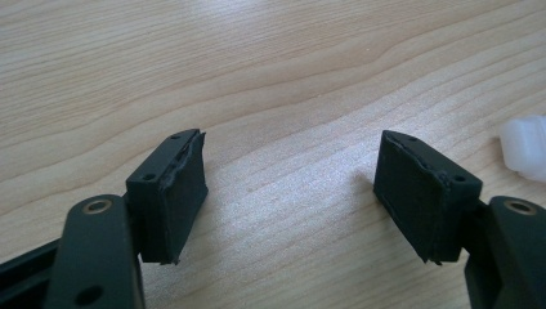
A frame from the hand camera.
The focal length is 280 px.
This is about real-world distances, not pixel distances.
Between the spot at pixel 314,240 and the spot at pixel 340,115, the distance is 55 mm.
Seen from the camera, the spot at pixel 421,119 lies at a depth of 123 mm.
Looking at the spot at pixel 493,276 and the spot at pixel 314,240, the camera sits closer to the spot at pixel 493,276.
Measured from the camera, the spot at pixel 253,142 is 117 mm away.
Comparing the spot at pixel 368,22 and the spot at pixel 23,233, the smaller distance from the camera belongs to the spot at pixel 23,233.
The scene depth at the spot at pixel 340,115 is 123 mm.
